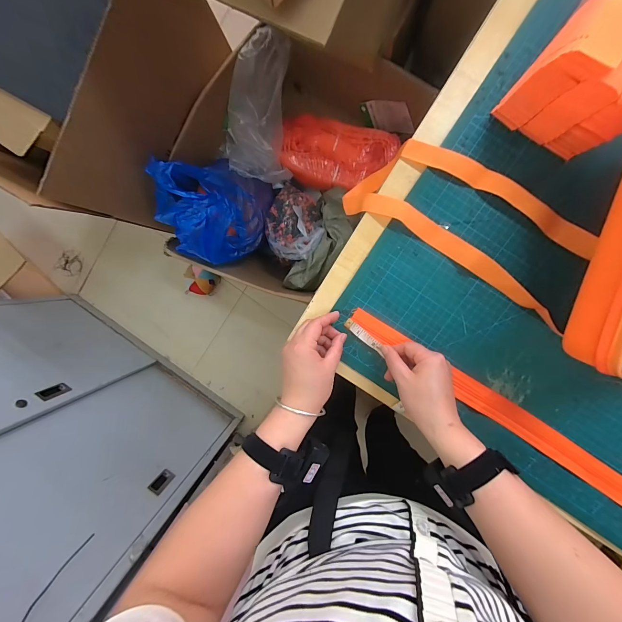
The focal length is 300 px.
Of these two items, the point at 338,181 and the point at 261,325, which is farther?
the point at 261,325

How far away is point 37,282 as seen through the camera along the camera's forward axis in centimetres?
117.5

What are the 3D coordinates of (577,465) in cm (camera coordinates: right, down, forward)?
(34.4, 19.9, 39.2)

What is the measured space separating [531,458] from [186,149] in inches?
43.71

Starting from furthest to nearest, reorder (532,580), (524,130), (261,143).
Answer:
(261,143)
(524,130)
(532,580)

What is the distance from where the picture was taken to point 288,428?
1.110 ft

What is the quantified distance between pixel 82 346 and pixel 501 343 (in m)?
1.288

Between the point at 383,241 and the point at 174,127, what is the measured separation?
0.809 m

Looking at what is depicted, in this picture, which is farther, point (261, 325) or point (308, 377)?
point (261, 325)

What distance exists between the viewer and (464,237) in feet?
1.258

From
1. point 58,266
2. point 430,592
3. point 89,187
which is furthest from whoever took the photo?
point 58,266

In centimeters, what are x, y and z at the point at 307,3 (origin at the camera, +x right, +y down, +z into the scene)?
(-0.5, -41.1, 40.6)

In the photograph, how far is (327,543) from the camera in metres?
0.321

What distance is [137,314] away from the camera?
1275mm

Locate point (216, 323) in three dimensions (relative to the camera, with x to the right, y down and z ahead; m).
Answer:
(-0.409, 0.055, 1.311)

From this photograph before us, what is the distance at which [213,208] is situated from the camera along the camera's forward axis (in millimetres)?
779

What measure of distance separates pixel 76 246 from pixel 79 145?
802mm

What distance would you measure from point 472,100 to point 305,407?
0.416 metres

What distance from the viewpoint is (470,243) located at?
38.4cm

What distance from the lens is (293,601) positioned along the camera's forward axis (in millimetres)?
194

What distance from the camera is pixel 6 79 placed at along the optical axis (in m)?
0.623

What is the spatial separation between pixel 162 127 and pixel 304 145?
43.5 centimetres

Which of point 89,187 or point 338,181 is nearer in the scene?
point 89,187
